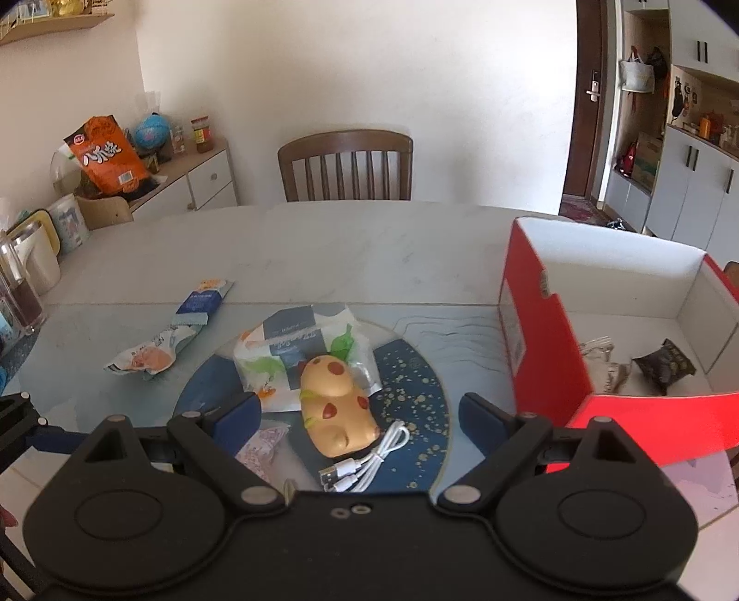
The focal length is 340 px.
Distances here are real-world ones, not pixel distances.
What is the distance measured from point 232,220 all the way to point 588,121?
2996 millimetres

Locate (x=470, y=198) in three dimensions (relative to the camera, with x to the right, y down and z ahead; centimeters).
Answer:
(40.6, -44.3, 118.8)

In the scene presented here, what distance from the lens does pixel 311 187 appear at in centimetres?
112.8

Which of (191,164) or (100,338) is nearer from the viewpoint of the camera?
(100,338)

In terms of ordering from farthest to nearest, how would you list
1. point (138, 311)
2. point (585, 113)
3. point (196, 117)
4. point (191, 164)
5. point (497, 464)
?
point (585, 113) > point (196, 117) > point (191, 164) > point (138, 311) > point (497, 464)

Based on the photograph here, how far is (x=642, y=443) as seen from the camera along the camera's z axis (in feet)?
0.54

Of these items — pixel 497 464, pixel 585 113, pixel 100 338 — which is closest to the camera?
pixel 497 464

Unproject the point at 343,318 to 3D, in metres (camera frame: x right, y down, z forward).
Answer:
(-0.016, 0.001, 0.292)

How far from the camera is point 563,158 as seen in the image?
3.350 ft

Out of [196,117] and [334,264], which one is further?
[196,117]

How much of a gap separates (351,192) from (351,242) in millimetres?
770

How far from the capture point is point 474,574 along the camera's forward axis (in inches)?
1.42

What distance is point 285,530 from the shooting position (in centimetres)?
4.7

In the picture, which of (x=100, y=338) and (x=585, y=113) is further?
(x=585, y=113)

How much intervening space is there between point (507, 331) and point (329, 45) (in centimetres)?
108.7

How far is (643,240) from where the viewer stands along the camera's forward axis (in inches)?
10.60

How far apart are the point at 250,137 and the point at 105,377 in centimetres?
108.6

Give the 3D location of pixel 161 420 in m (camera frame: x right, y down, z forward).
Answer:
(-0.185, 0.096, 0.269)

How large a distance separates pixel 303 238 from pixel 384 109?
0.79 meters

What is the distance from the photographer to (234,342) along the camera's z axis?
1.129ft

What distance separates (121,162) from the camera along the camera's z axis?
2.054ft

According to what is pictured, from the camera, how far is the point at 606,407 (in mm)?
143

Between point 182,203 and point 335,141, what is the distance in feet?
1.73
